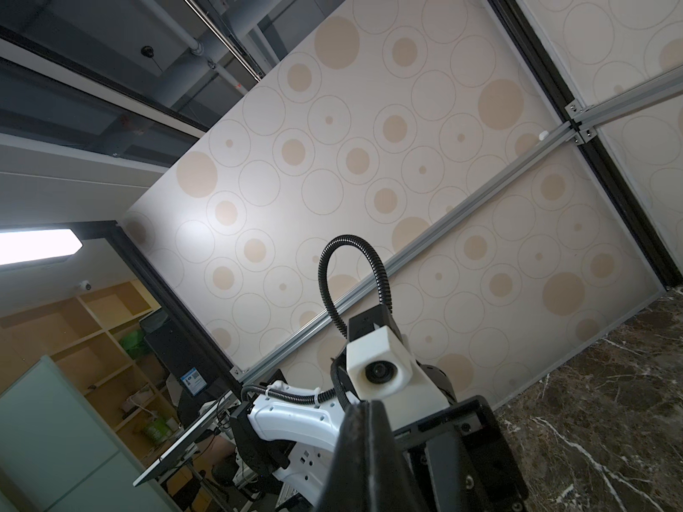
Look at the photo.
From where this photo was taken, how far away is point (501, 22)?
[A] 61.4 centimetres [B] 27.9 centimetres
A
From where this photo was taken, how far away is point (528, 267)?
[A] 67.6 centimetres [B] 31.3 centimetres
A
From where this photo was taken, how far away is point (433, 396)?
[A] 19.2 centimetres [B] 31.6 centimetres [C] 7.1 centimetres [D] 11.7 centimetres
A
